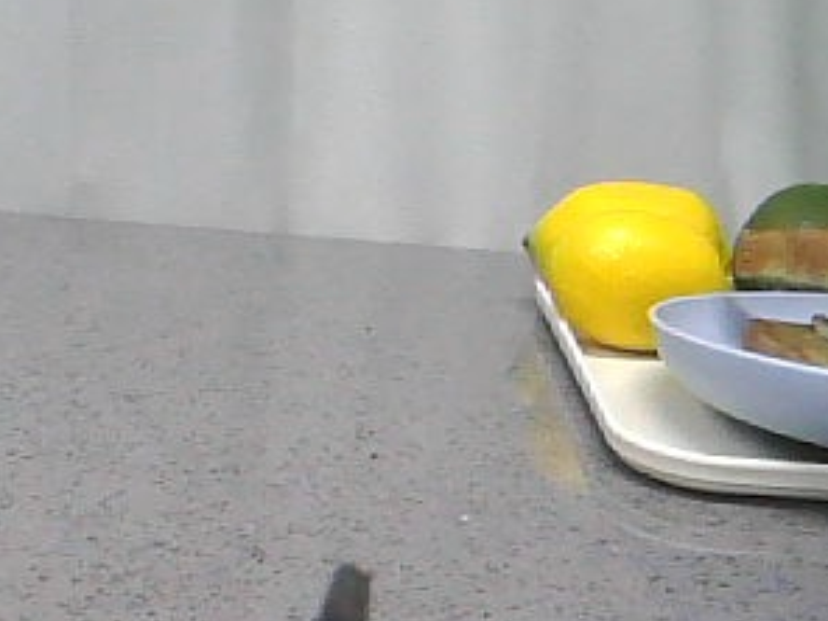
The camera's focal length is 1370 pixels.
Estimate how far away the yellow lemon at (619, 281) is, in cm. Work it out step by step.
Actual span ≈ 6.3 cm
Edge pixels: (570, 325), (686, 224)
Apparent span = √((686 − 570)² + (325 − 224)²) = 154 px
Depth = focal length × actual span / apparent span = 1370 × 6.3 / 154 = 56.0 cm
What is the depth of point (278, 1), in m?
0.737
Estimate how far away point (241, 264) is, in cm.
70.8
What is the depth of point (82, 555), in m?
0.373
